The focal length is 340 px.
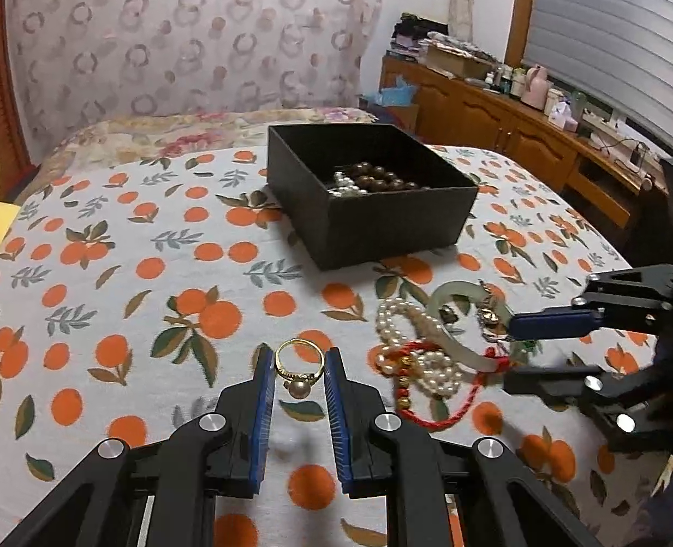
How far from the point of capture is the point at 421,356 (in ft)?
0.58

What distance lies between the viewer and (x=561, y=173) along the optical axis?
116.1cm

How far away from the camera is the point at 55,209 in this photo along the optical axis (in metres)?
0.23

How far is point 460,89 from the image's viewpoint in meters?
1.54

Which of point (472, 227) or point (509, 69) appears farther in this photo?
point (509, 69)

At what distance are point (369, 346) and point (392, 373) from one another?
0.02 m

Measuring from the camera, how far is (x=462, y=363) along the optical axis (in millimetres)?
176

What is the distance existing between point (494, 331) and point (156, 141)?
122.8 cm

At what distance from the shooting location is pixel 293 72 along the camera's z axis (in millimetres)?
1858

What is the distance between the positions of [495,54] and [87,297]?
2.35 metres

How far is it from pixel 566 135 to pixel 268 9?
5.684 ft

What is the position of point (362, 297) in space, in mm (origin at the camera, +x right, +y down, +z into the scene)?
(17, 15, 212)

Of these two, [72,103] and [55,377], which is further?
[72,103]

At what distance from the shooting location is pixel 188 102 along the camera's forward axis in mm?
1710

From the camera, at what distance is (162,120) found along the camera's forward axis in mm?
1121

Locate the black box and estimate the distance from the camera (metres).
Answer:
[372, 198], 0.196 metres

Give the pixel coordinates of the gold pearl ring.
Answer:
(298, 368)

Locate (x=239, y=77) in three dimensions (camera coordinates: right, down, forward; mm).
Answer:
(-566, -1207, 1747)

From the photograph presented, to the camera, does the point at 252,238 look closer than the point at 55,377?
No
